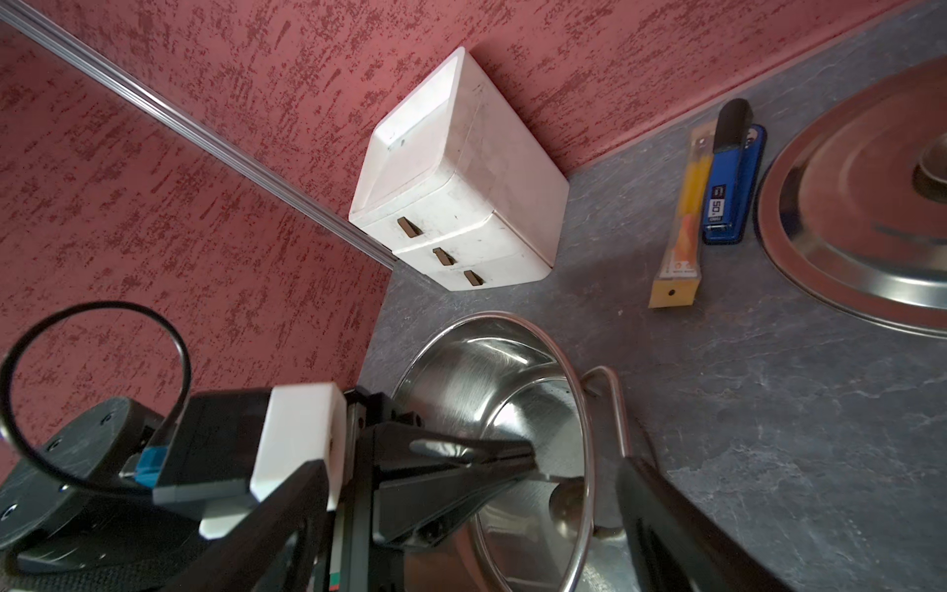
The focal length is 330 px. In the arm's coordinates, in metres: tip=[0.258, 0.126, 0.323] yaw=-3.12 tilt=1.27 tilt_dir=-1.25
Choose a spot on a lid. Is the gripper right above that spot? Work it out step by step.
Lid: at (853, 194)
Spot straight below the gripper: (730, 550)
Error right in the image: about 0.203 m
Error up in the image: about 0.237 m
Image right, in the arm's axes = (cos(yaw), sin(yaw)) = (cos(-3.12), sin(-3.12)) = (-1.000, -0.022)
Image up, in the arm's axes = (-sin(yaw), cos(yaw)) = (0.022, -1.000)
Move = error right * image right + error up * image up = 0.203 * (-1.000, -0.022) + 0.237 * (0.022, -1.000) = (-0.198, -0.241) m
Target = tip + move = (0.258, 0.126) + (-0.198, -0.241) = (0.060, -0.115) m
Distance to move = sqrt((-0.198)^2 + (-0.241)^2) = 0.312 m
Lined up (within 0.02 m)? 0.312 >= 0.02, so no
